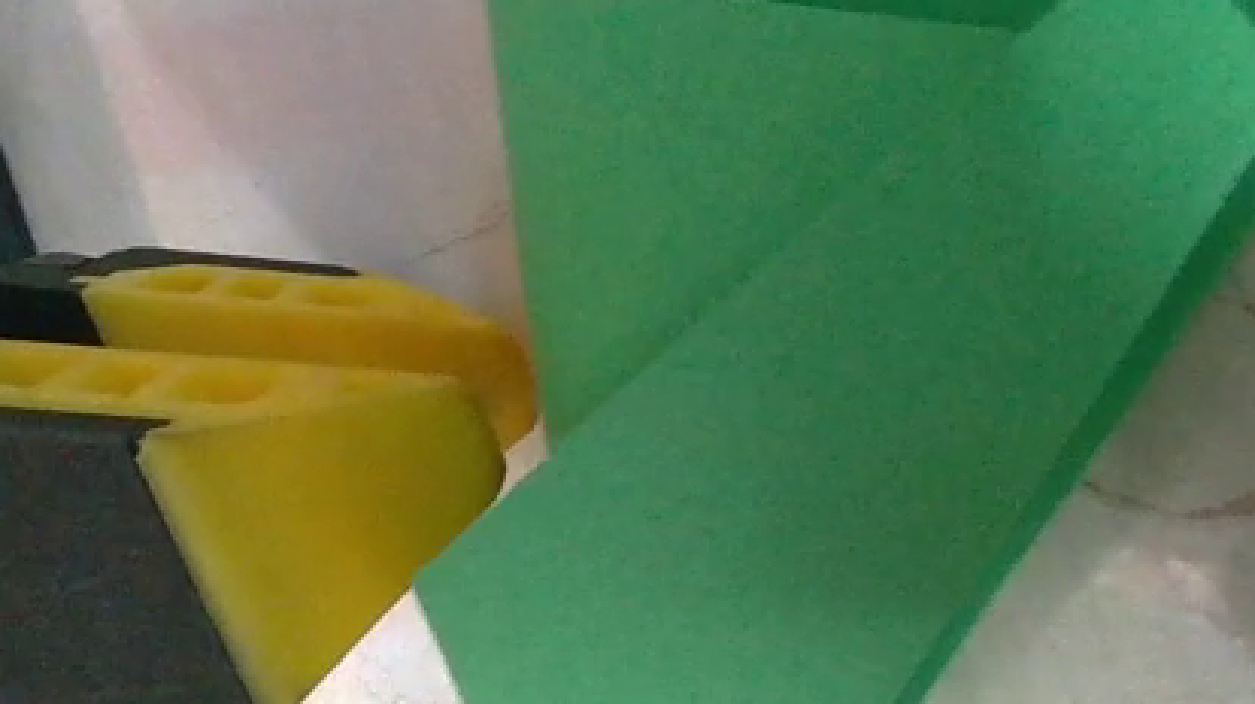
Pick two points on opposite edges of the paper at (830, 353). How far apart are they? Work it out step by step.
Physical size ≈ 6.7 cm
Edges: (508, 127), (1051, 509)
Size in the image = √((1051 - 508)² + (509 - 127)²) = 664 px
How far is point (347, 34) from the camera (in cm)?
18.7
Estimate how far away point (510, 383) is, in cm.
16.2
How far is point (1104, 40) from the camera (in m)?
0.080
